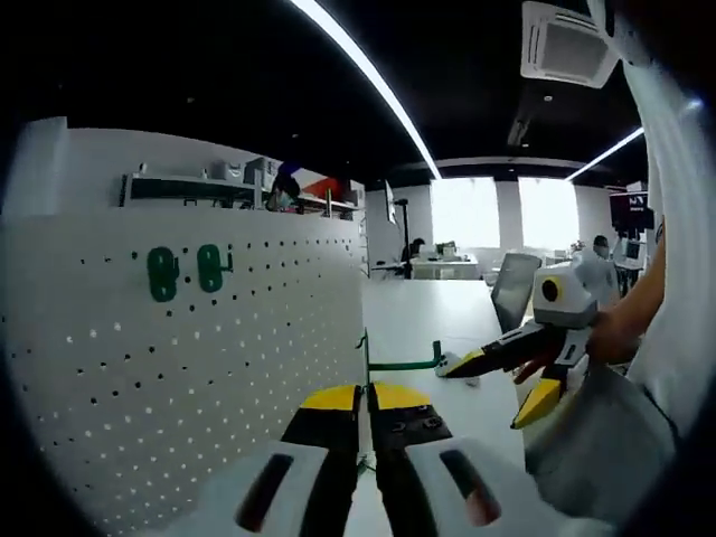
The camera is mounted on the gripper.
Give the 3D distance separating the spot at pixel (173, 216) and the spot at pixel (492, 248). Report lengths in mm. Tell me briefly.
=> Roughly 5738 mm.
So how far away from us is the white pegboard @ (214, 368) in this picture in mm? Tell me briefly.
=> Roughly 189 mm.
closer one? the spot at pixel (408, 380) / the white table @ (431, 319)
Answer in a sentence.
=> The nearer one is the spot at pixel (408, 380).
